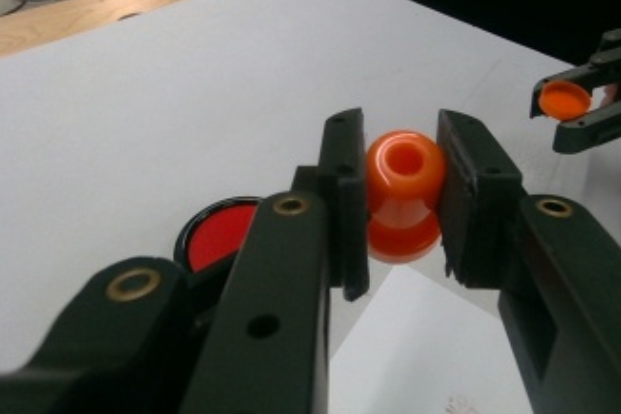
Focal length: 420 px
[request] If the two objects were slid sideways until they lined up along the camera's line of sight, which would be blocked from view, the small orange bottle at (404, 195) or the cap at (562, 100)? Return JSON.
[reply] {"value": "the cap"}
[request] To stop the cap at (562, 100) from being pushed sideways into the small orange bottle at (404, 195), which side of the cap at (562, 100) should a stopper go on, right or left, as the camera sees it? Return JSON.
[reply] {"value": "left"}
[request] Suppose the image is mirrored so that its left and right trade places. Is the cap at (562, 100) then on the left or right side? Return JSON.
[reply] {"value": "left"}
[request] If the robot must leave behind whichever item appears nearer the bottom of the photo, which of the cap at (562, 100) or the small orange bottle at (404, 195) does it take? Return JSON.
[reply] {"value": "the cap"}
